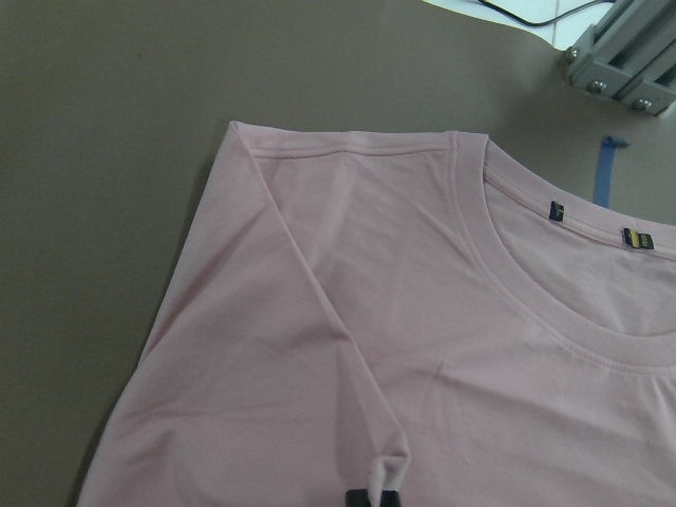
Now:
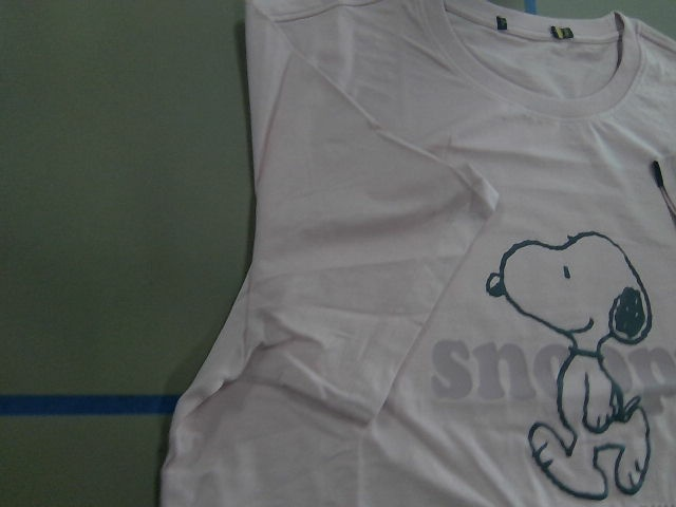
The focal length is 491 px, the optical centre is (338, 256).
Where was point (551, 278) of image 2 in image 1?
out of view
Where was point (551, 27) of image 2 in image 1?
[625, 230]
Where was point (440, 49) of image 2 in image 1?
[464, 231]
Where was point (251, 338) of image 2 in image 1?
out of view
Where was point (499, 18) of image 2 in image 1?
[554, 204]
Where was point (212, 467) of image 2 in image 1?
out of view
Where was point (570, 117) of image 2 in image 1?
[627, 363]
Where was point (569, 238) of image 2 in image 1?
out of view
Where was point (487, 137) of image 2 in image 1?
[498, 370]
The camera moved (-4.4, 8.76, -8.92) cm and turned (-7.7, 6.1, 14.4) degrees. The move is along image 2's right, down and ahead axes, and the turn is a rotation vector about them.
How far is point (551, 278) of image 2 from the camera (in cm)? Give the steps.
In image 1: out of view, so can't triangulate
Depth by eye: about 32.5 cm
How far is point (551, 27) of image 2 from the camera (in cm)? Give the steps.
In image 1: (625, 230)
Lens distortion: small
With the camera's turn undone = (625, 230) rotated by (7.7, -6.1, -14.4) degrees = (542, 104)
Parallax in y = 104 - 27 = 77 px
Pixels from centre = 104 - 256 = -152 px
Depth = (focal length * move down - pixels from centre * move ahead) / parallax = (491 * 8.76 - (-152) * (-8.92)) / 77 = (4301.16 - 1355.84) / 77 = 2945.32 / 77 = 38.3 cm
